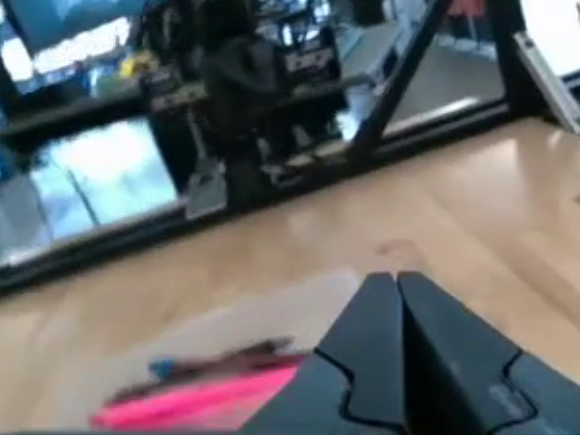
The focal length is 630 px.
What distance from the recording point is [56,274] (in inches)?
30.14

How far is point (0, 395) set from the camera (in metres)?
0.543

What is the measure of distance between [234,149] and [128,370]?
347mm

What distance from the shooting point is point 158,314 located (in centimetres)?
58.7

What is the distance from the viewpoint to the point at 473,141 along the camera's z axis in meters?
0.739

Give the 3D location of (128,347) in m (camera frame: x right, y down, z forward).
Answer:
(-0.136, 0.110, 0.547)

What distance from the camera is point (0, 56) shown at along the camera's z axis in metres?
1.225

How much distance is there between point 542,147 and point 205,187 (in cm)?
42.5

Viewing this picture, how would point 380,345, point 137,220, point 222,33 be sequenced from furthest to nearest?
point 137,220, point 222,33, point 380,345

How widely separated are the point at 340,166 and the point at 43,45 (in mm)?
698

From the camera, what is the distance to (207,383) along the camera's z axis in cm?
41.8

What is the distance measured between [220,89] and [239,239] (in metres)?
0.208

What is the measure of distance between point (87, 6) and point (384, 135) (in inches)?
32.26

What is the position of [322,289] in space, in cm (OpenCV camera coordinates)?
(2.6, 5.4, 47.9)

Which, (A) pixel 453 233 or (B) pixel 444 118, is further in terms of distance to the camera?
(B) pixel 444 118

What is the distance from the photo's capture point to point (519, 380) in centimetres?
6.7

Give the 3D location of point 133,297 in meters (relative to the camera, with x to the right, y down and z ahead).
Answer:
(-0.154, 0.079, 0.639)

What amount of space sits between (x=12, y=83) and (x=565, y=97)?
102.6 centimetres

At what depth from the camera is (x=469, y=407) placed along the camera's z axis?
66 millimetres

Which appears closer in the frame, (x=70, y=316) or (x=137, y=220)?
(x=70, y=316)

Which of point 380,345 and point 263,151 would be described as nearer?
point 380,345

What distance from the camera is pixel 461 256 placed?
1.634 feet

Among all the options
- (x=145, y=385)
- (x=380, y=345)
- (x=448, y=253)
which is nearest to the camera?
(x=380, y=345)
